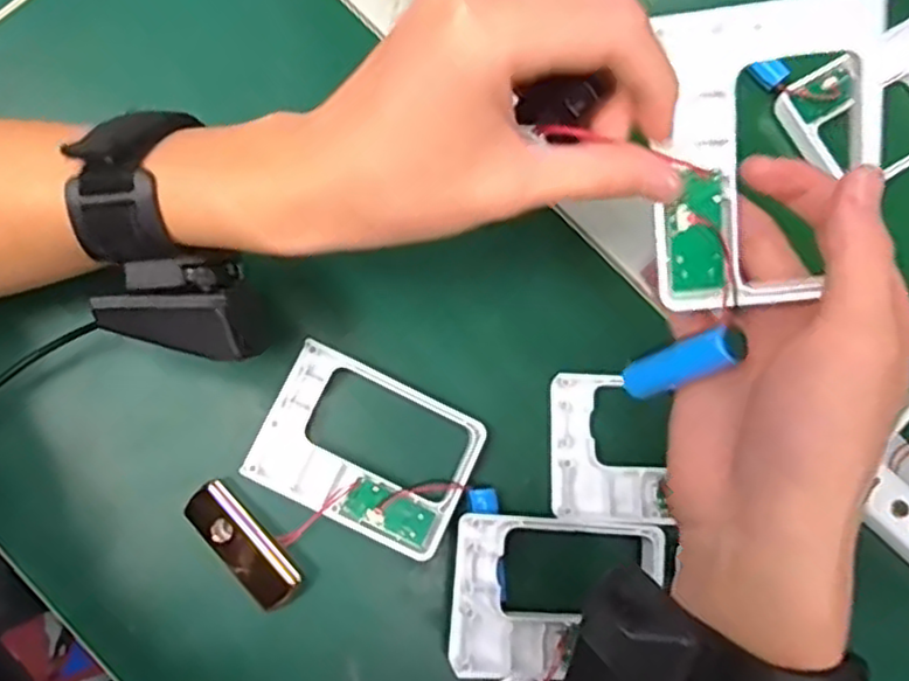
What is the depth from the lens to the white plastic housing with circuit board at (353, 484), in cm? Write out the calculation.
Edges: (270, 407), (458, 500)
Actual span across the line of sight ~ 9.7 cm
Span in the image = sqrt((458 - 270)**2 + (500 - 407)**2) = 210 px
Focal length ~ 800 px
Distance = focal length * actual span / span in the image = 800 * 9.7 / 210 = 37.0 cm
